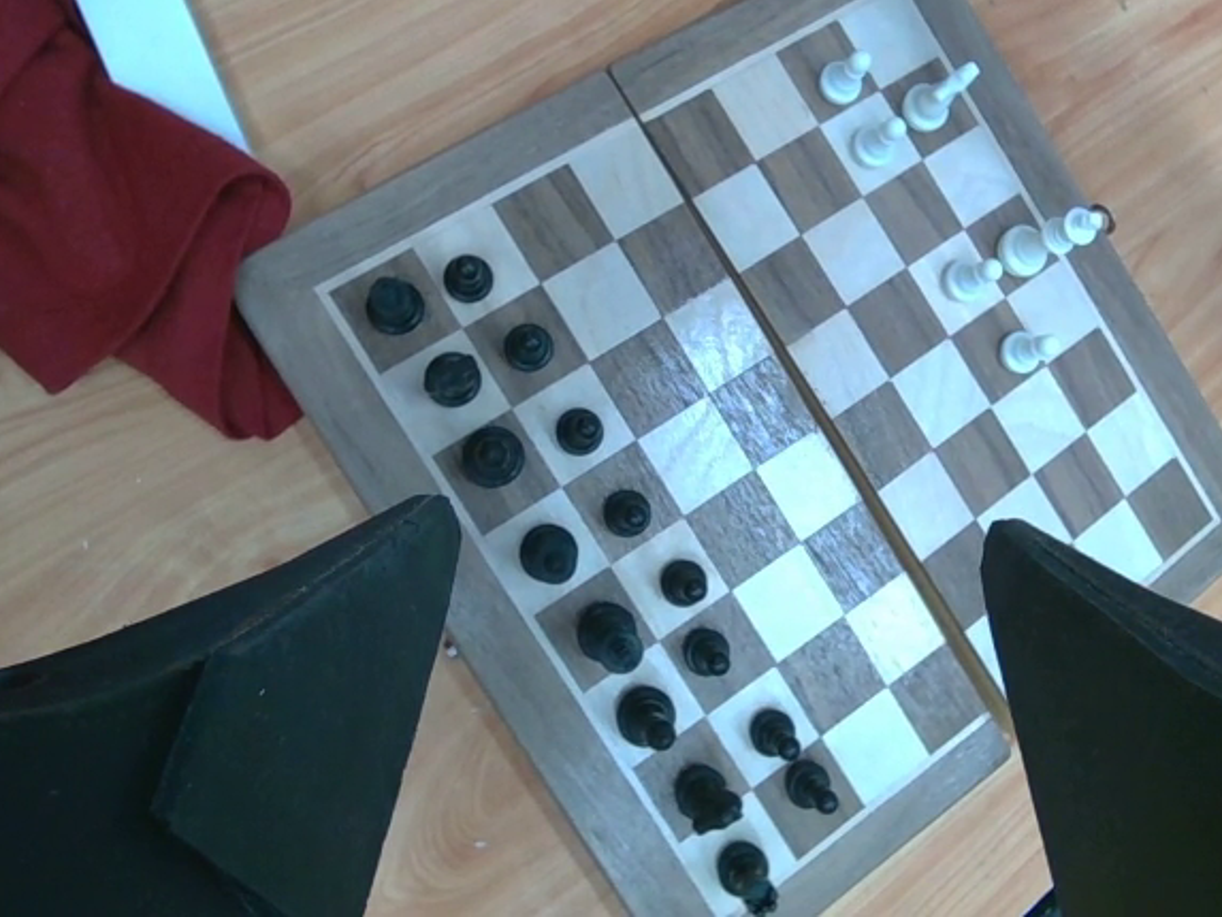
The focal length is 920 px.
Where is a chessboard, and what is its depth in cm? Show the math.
Position in the image: (613, 331)
Opposite edges: (565, 93), (985, 776)
Span in pixels = sqrt((985 - 565)^2 + (776 - 93)^2) = 802 px
True span ≈ 28.6 cm
Depth = focal length * true span / span in pixels = 920 * 28.6 / 802 = 32.8 cm
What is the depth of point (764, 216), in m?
0.329
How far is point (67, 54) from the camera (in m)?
0.279
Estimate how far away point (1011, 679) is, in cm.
13.2
